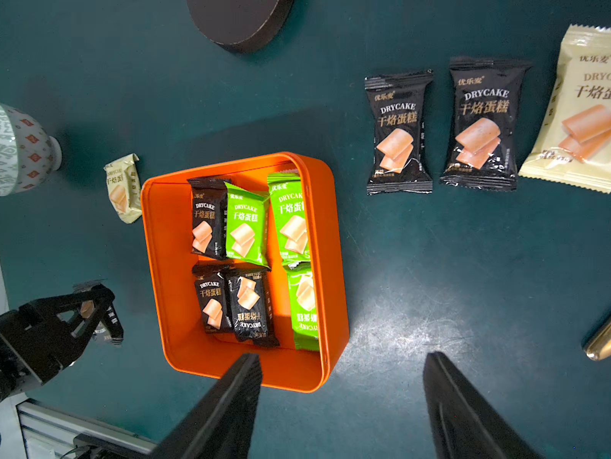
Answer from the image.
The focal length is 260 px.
Q: Is it at most 45 centimetres in a straight line from the gripper's fingertips to the green packet at (248, 204)?
A) Yes
B) No
A: A)
Q: is the yellow packet at (609, 61) farther than 50 centimetres from the gripper fingertips, measured straight-line?
A) Yes
B) No
A: B)
Q: Hey, quick one: is the orange storage box at (202, 354) or the black cookie packet at (395, 93) closer to the gripper's fingertips?
A) the black cookie packet
B) the orange storage box
A: A)
